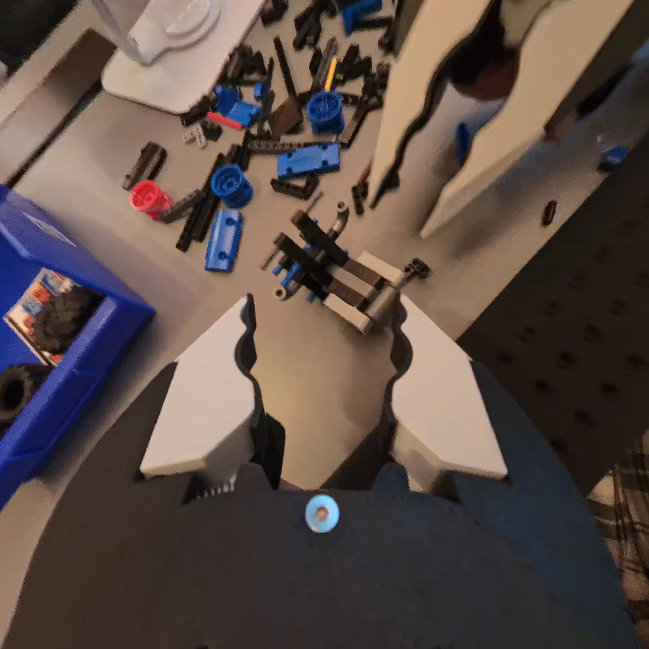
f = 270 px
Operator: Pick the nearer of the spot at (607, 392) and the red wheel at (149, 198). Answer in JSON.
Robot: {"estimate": "spot at (607, 392)"}
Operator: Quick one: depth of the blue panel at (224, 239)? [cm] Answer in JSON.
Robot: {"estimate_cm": 23.8}
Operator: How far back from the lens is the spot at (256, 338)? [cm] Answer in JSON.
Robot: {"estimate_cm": 22.4}
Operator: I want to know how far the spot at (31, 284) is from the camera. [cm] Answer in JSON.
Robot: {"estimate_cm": 29.6}
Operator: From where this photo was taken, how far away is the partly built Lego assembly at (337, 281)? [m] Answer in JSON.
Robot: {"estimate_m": 0.167}
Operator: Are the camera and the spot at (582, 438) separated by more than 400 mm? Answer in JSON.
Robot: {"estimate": false}
